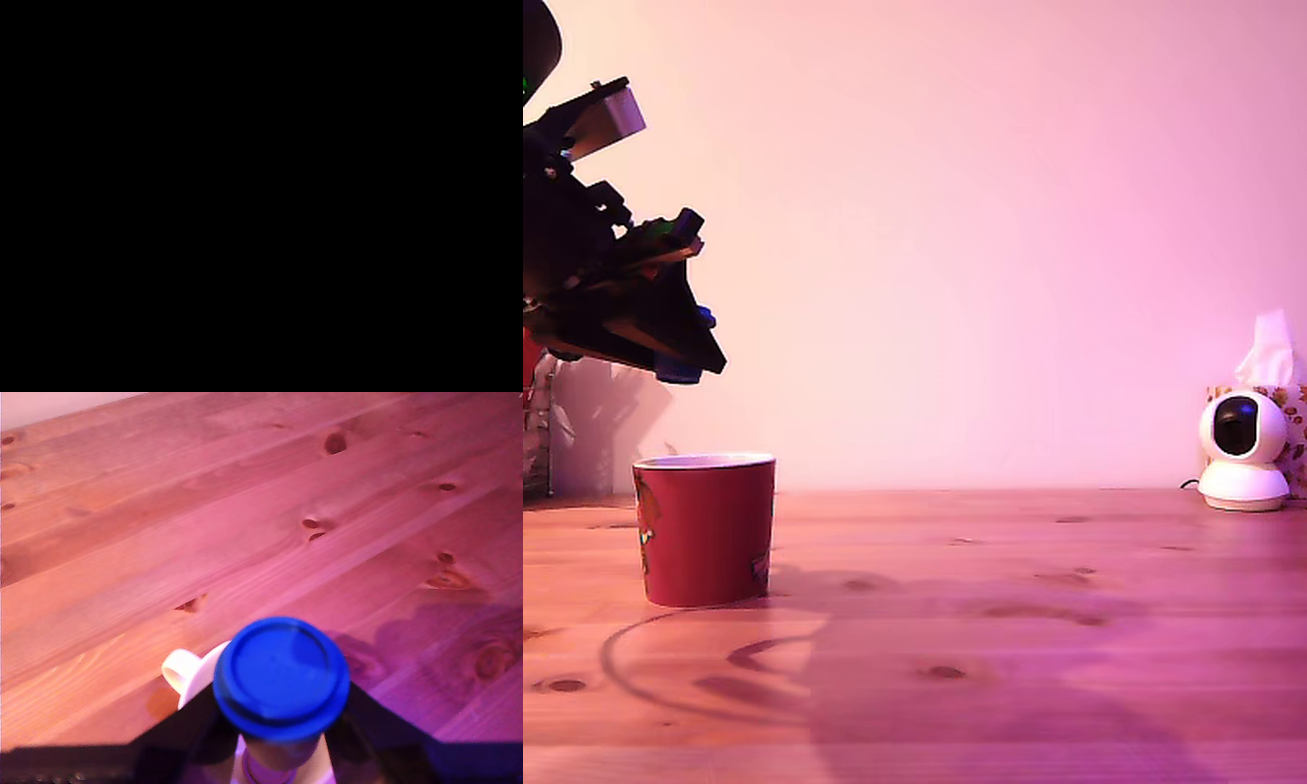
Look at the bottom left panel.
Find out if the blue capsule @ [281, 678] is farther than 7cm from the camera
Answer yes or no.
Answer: Yes.
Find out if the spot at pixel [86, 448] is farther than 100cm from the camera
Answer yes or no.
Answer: No.
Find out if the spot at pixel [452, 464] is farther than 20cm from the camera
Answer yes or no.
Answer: Yes.
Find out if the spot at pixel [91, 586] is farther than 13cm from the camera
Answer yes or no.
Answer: Yes.
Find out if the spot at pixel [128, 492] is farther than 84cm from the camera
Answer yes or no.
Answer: No.
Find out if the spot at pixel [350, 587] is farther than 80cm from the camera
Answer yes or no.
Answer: No.
